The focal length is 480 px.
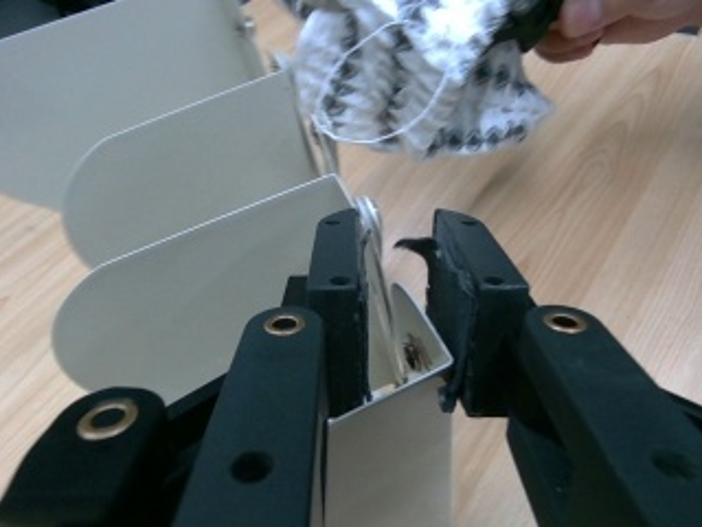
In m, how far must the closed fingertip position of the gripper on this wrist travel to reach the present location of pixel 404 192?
0.24

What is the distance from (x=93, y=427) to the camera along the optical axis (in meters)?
0.06

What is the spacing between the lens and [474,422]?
235 millimetres

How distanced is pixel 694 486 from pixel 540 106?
0.739ft

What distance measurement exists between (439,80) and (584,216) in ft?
0.55

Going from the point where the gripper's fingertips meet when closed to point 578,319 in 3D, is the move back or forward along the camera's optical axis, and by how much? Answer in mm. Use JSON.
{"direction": "back", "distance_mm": 37}

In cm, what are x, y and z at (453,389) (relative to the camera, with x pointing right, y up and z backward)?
(2.0, -2.5, -9.3)

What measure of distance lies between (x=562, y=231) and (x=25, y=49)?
293 millimetres

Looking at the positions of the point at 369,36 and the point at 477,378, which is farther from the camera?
the point at 369,36

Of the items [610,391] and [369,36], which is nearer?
[610,391]

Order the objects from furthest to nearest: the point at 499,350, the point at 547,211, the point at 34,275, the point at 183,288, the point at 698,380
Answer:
the point at 34,275, the point at 547,211, the point at 698,380, the point at 183,288, the point at 499,350

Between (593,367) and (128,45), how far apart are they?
0.727 ft

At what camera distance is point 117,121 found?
21.7 cm

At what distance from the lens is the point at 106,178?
0.628 ft

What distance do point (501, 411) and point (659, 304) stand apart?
21.9 cm

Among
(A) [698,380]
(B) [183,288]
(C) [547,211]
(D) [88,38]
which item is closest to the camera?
(B) [183,288]

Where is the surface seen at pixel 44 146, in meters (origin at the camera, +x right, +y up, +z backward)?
(-0.133, 0.051, -0.208)

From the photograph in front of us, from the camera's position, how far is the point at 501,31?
202mm

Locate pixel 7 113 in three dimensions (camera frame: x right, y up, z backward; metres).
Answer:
(-0.142, 0.062, -0.199)

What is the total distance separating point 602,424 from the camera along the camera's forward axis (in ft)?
0.18

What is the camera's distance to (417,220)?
1.065ft

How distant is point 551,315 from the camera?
0.08 m

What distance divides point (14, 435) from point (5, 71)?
20.1 cm

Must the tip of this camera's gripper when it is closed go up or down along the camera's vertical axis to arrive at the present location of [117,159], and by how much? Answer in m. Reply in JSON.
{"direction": "up", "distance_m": 0.048}

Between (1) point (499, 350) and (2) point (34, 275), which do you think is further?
(2) point (34, 275)

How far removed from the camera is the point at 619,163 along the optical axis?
1.073 feet

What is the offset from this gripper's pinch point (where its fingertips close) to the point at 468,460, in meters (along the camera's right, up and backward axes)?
(0.042, -0.088, -0.113)
